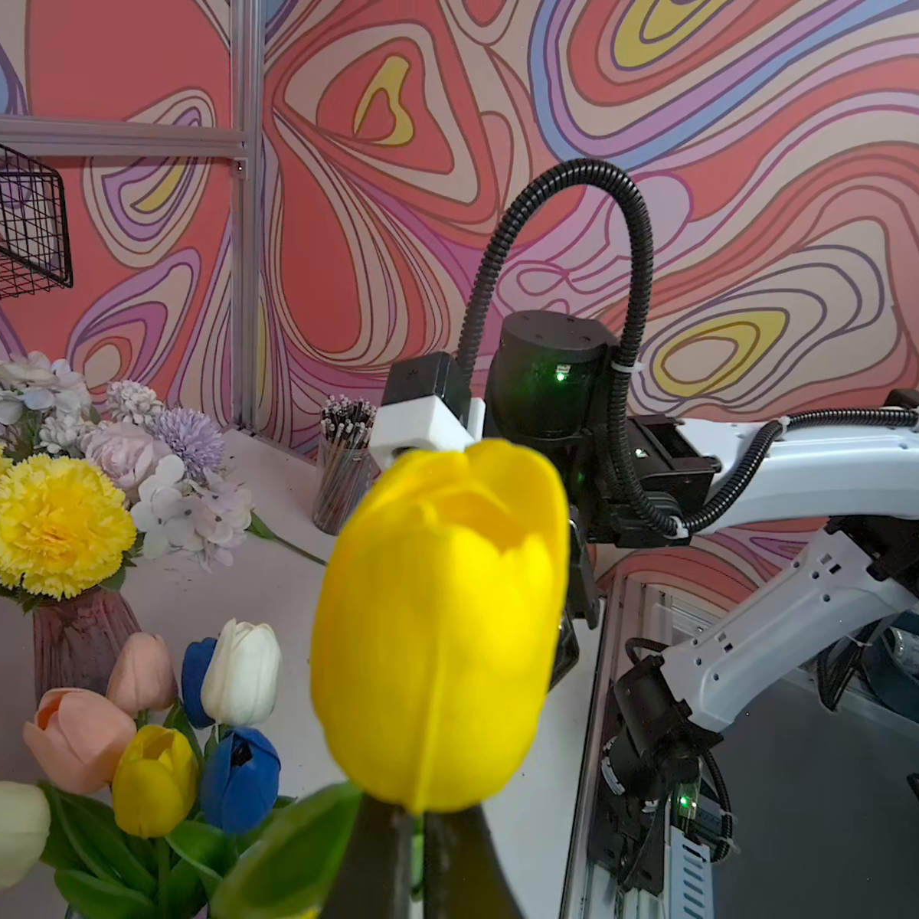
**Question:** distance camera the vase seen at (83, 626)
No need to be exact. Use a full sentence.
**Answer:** From the lens, the vase seen at (83, 626) is about 42 centimetres away.

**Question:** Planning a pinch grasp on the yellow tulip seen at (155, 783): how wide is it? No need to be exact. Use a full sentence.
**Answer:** The yellow tulip seen at (155, 783) is approximately 3 centimetres in width.

